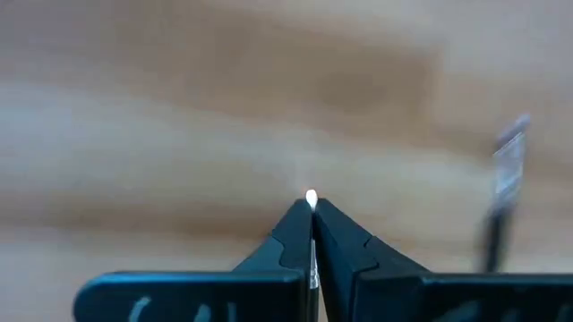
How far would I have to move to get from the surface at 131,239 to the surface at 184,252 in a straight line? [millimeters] I get 18 millimeters.
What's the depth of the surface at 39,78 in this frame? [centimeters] Somewhere near 8.2 centimeters.
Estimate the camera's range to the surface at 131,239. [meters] Maybe 0.098 meters.
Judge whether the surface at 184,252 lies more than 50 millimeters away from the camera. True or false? true
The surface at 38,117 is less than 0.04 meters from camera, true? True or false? false
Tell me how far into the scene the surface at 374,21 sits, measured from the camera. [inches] Roughly 4.0 inches from the viewpoint.
